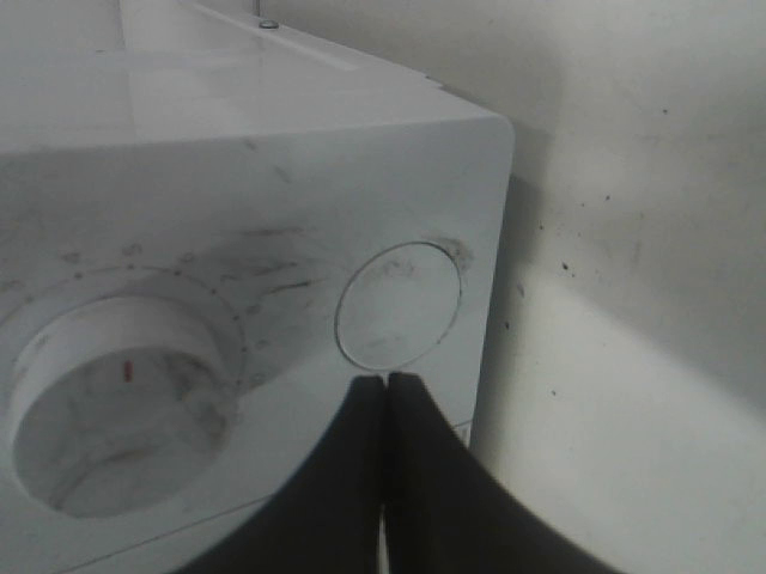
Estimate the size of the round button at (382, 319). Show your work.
Physical size ≈ 3.5 cm
Opposite edges: (343, 352), (453, 260)
Size in the image = √((453 - 343)² + (352 - 260)²) = 143 px
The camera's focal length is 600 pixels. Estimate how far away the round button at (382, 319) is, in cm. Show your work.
Depth = focal length × physical size / size in the image = 600 × 3.5 / 143 = 14.7 cm
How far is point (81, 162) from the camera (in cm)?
9.8
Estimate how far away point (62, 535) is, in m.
0.13
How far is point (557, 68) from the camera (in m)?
0.15
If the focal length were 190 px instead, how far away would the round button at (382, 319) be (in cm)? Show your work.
Depth = focal length × physical size / size in the image = 190 × 3.5 / 143 = 4.7 cm
